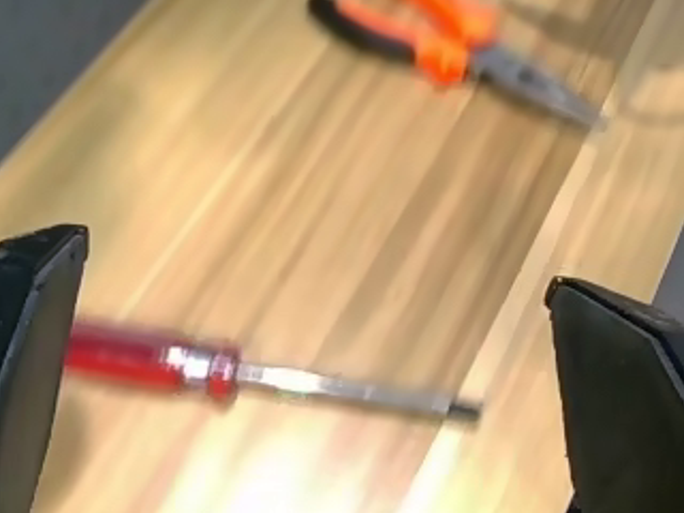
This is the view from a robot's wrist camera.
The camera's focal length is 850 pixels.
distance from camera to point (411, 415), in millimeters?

Depth: 335 mm.

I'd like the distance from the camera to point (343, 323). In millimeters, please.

About 357 mm.

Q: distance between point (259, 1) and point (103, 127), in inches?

About 4.4 in, straight-line.

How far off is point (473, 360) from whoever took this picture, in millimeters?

It's roughly 345 mm from the lens.

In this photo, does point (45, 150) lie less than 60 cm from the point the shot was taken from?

yes

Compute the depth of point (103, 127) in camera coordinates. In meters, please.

0.419 m or so.

